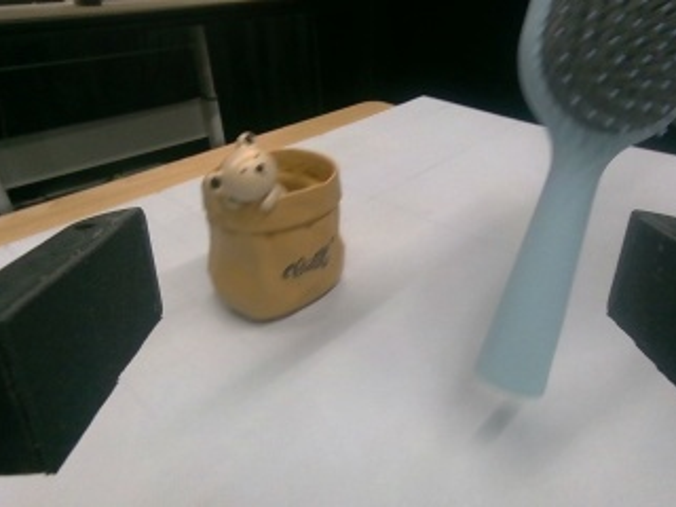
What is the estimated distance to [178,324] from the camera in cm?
27.4

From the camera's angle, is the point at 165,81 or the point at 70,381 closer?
the point at 70,381

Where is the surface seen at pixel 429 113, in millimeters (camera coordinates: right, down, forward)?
(122, -186, 602)

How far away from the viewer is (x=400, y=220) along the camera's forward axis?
1.203 ft

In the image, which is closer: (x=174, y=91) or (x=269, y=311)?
(x=269, y=311)

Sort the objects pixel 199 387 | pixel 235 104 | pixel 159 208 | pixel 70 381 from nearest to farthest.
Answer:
1. pixel 70 381
2. pixel 199 387
3. pixel 159 208
4. pixel 235 104

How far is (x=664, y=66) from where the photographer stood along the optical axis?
6.36 inches

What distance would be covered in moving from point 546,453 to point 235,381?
15.0 centimetres

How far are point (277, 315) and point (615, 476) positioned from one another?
18.2cm

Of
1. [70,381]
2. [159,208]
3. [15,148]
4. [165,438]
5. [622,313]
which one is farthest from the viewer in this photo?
[15,148]

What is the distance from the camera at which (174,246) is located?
13.61 inches

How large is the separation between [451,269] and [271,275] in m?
0.128

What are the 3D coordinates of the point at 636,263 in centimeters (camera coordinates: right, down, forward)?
(5.5, 0.2, 8.2)

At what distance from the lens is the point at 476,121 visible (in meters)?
0.567

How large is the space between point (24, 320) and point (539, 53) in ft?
0.591

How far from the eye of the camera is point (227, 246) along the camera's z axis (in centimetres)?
25.1

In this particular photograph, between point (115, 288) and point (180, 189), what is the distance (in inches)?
14.51

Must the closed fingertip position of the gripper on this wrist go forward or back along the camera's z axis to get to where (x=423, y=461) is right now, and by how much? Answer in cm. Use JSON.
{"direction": "forward", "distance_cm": 8.8}

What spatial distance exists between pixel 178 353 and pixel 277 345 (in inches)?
2.11

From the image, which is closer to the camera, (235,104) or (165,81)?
(165,81)

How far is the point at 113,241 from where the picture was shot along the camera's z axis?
7.7 cm

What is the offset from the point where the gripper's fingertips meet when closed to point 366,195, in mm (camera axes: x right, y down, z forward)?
(15, -47, 299)

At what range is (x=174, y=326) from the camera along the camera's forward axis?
27.2cm

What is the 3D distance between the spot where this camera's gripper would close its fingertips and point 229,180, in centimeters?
12.9

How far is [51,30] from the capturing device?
0.912m

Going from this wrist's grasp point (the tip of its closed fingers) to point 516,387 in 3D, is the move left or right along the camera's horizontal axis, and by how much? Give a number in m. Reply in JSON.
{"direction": "right", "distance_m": 0.063}

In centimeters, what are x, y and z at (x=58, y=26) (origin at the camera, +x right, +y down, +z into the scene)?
(-54.3, -44.2, 91.6)
